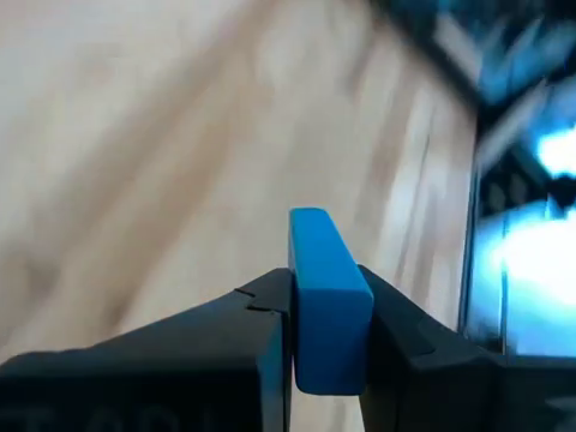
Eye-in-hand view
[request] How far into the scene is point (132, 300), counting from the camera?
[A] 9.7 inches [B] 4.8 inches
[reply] A
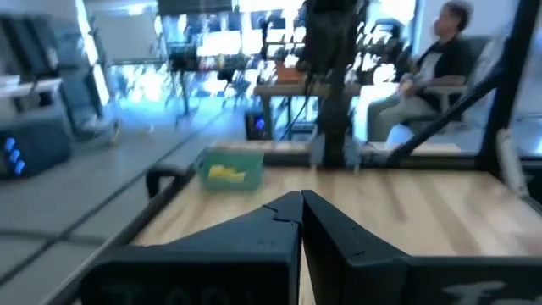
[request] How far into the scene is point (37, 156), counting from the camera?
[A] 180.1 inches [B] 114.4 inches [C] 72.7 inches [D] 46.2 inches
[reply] B
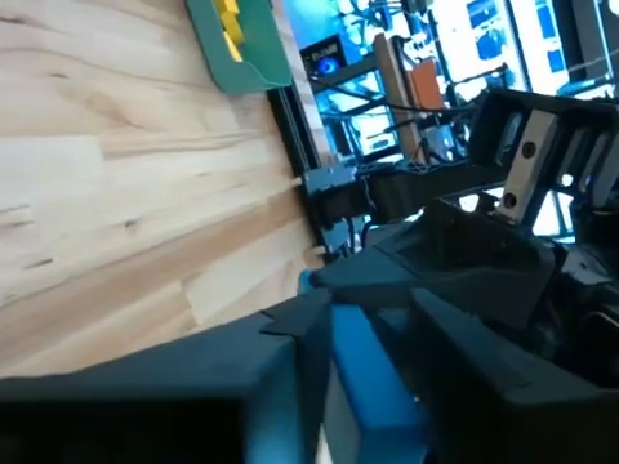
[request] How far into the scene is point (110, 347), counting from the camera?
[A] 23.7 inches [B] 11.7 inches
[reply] B
